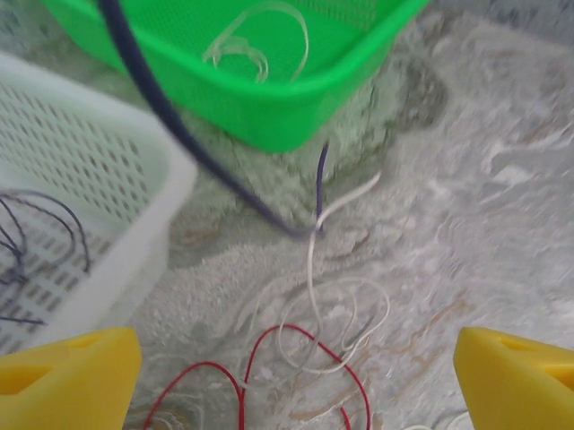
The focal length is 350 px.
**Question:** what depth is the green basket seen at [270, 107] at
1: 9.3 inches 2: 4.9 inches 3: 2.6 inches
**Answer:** 1

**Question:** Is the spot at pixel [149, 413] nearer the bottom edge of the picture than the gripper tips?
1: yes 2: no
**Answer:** 1

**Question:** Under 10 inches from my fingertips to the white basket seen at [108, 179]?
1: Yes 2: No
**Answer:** 1

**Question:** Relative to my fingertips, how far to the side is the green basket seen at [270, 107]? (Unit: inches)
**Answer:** Left by 0.7 inches

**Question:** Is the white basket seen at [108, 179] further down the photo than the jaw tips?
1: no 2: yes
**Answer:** 1

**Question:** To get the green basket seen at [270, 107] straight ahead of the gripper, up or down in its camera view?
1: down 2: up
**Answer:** 2

